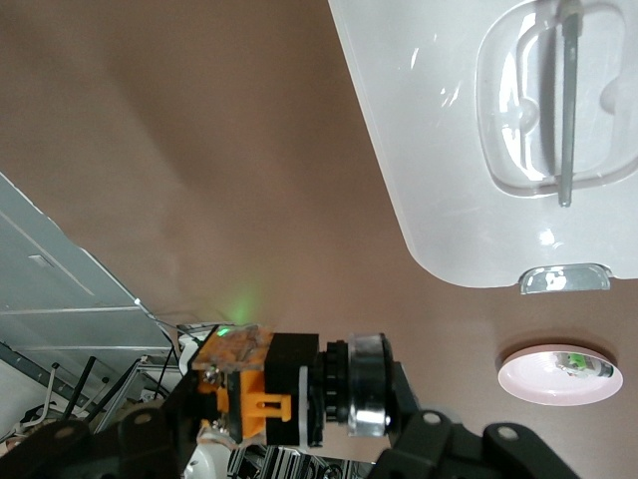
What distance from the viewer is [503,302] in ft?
1.89

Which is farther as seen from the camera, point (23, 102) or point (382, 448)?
point (382, 448)

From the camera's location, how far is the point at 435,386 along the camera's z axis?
79.8 cm

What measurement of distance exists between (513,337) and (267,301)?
42.6 cm

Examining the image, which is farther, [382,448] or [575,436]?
[382,448]

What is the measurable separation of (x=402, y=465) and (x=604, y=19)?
0.23 m

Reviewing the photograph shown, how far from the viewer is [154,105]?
0.47 metres

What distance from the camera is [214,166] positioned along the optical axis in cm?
51.7

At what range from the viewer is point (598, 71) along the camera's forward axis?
8.25 inches

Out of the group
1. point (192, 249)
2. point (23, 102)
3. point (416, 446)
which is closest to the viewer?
point (416, 446)

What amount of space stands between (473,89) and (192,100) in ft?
1.11

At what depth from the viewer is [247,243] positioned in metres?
0.61

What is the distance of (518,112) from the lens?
235 millimetres

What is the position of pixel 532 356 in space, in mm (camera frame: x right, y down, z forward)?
(348, 186, 633)

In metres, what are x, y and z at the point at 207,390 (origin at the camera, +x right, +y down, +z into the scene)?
(-0.039, 0.050, 0.131)

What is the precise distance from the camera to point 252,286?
0.69 meters

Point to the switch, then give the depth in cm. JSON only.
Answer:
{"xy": [289, 389], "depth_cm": 12.0}

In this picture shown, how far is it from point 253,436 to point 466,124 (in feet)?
0.71
